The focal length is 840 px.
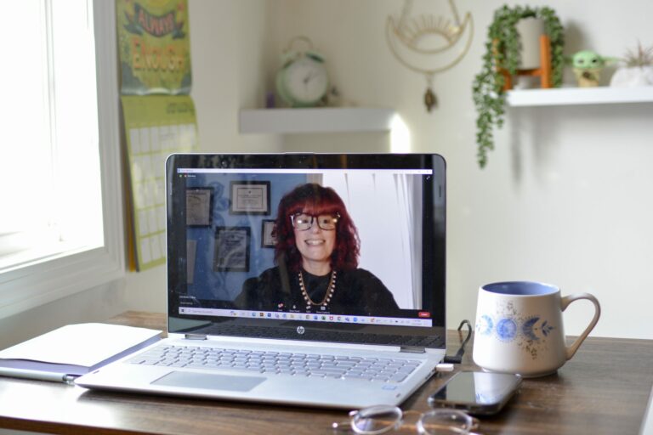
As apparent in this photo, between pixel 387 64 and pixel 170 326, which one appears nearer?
pixel 170 326

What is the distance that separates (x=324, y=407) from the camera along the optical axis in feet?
3.46

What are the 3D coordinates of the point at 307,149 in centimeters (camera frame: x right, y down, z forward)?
(-7, -23, 287)

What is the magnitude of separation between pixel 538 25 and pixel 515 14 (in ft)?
0.25

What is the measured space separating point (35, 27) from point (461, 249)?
150 centimetres

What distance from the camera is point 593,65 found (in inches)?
93.8

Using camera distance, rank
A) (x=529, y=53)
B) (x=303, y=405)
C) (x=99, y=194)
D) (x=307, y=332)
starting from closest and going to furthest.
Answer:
(x=303, y=405) → (x=307, y=332) → (x=99, y=194) → (x=529, y=53)

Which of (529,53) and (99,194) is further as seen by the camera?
(529,53)

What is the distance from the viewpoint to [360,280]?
1274 mm

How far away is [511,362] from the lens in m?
1.18

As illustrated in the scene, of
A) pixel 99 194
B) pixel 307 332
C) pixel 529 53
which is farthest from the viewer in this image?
pixel 529 53

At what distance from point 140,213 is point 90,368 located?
75 centimetres

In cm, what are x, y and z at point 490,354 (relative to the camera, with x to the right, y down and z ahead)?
(23, 20, 120)

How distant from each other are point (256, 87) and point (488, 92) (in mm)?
721

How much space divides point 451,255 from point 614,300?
519 mm

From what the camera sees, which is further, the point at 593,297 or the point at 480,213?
the point at 480,213

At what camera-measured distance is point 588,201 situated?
2553 millimetres

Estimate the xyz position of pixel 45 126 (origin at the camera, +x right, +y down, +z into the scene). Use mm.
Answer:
(-599, -195, 1789)

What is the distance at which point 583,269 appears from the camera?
2576mm

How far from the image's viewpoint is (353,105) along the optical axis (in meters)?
2.76

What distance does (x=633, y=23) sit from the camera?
8.04 feet

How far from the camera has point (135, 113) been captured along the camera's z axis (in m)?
1.92

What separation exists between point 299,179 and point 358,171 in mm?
94
